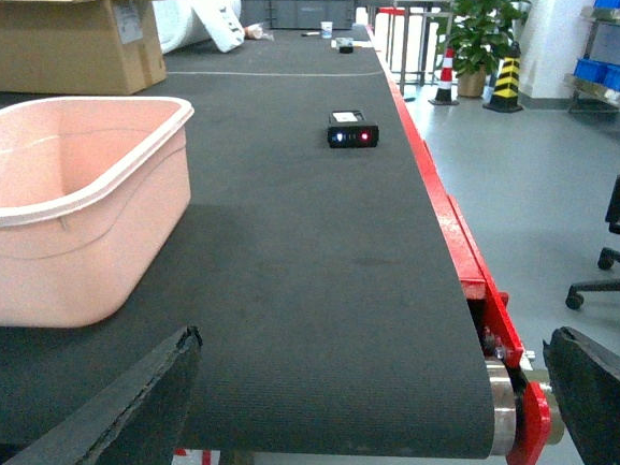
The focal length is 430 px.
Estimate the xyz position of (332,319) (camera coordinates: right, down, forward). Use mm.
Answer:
(22, 86, 419)

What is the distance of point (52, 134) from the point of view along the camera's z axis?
59.1 cm

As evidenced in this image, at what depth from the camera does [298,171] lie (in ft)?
2.50

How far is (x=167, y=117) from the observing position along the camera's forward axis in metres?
0.58

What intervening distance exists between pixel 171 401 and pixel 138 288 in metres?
0.41

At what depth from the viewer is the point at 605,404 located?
0.08 m

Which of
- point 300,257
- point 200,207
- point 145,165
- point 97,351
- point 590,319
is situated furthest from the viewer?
point 590,319

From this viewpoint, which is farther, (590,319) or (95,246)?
(590,319)

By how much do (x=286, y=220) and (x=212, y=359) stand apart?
25.8 centimetres

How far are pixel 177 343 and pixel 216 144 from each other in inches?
33.07

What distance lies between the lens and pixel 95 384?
36.4cm

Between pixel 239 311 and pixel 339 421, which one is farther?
pixel 239 311

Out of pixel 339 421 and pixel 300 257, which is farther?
pixel 300 257

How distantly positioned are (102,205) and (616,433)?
0.37 m

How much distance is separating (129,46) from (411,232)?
108.5 cm

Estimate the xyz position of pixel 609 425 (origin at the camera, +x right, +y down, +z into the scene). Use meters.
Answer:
(0.056, 0.036, 0.076)

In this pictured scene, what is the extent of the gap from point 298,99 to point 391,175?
581 millimetres

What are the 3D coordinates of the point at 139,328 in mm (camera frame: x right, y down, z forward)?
(-162, 91, 414)

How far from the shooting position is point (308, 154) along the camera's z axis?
83.2cm

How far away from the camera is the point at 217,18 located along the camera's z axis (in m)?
1.99

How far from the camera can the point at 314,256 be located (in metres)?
0.52

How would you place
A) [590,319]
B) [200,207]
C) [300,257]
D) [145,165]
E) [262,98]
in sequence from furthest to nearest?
[590,319] → [262,98] → [200,207] → [300,257] → [145,165]

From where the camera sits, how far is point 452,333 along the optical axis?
39.8cm
